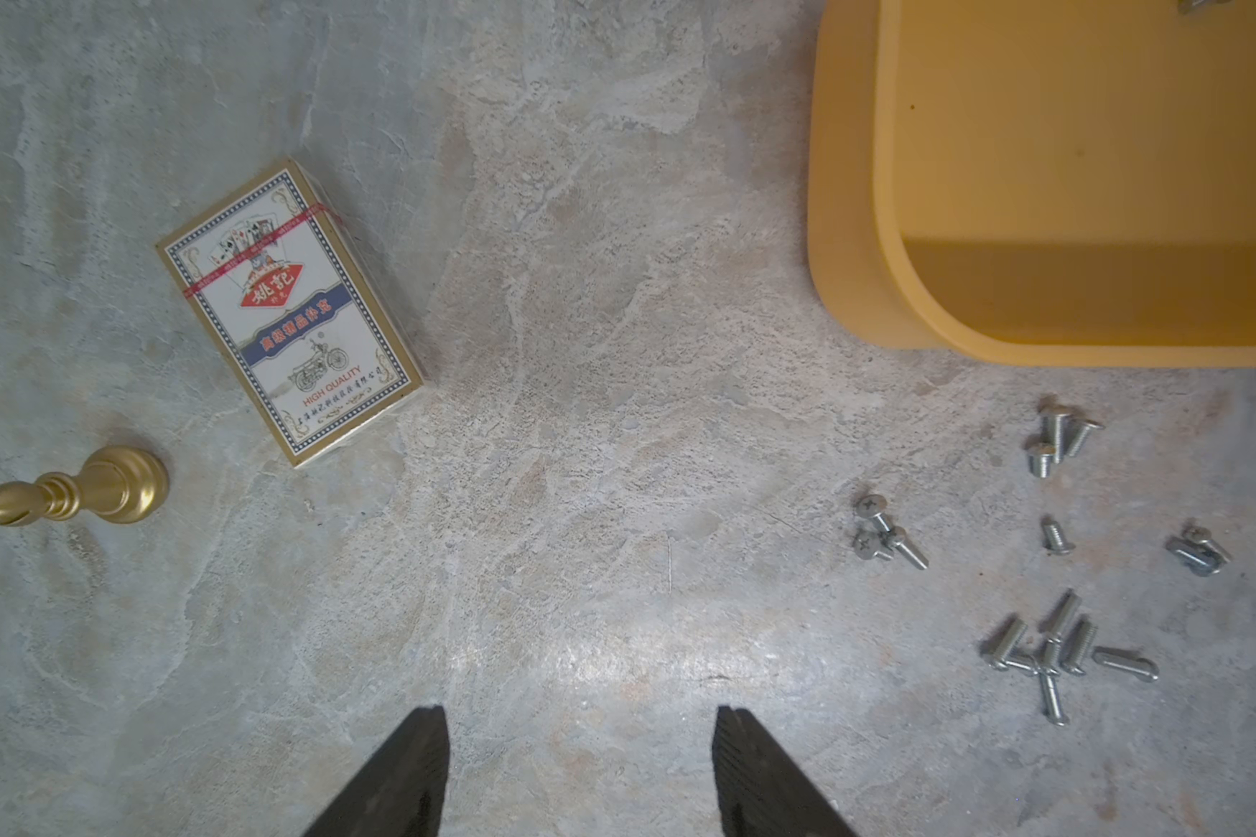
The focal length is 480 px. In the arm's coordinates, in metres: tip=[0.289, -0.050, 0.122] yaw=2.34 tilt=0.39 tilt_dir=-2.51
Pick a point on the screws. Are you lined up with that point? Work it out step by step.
Screws: pixel (1049, 656)
Where the gripper would land: (575, 549)
Offset right in the image ≈ 0.209 m
Offset up in the image ≈ -0.048 m
Image right, in the arm's axes = (cos(yaw), sin(yaw)) = (cos(2.34), sin(2.34)) = (-0.696, 0.718)
Image up, in the arm's axes = (-sin(yaw), cos(yaw)) = (-0.718, -0.696)
Move = offset right · image right + offset up · image up = 0.209 · (-0.696, 0.718) + (-0.048) · (-0.718, -0.696) = (-0.111, 0.183) m
New position = tip + move = (0.289, -0.050) + (-0.111, 0.183) = (0.178, 0.133) m
Distance to move = √((-0.111)² + 0.183²) = 0.214 m
Lined up (within 0.02 m)? 0.214 ≥ 0.02, so no
